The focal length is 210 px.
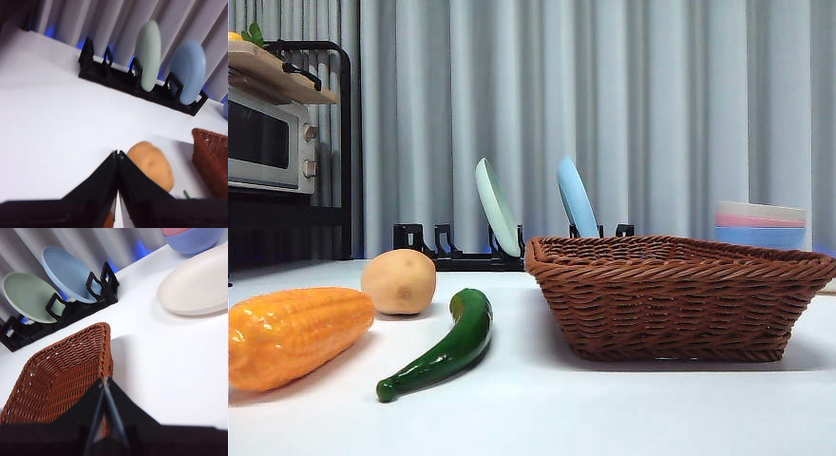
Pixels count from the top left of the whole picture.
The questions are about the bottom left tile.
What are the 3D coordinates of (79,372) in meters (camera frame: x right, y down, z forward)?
(-0.067, 0.058, 0.406)

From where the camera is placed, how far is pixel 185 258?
1.834 ft

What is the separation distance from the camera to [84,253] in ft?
2.41

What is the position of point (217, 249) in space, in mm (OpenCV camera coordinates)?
(215, -193, 456)

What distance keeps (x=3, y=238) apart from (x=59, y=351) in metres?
0.55

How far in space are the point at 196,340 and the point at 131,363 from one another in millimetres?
111

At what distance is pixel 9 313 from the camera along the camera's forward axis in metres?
0.88

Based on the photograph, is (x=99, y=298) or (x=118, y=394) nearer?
(x=118, y=394)

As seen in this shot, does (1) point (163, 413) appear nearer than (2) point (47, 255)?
Yes

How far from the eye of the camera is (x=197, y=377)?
29.0 cm

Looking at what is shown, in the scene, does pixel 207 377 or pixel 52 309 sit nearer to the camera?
pixel 207 377

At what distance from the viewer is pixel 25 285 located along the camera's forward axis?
2.157ft

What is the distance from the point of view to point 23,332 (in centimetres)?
70.1

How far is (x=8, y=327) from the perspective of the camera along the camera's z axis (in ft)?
2.33

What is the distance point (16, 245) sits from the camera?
0.73 m

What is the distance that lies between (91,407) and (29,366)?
0.35 m

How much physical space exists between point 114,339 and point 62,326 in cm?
24.6
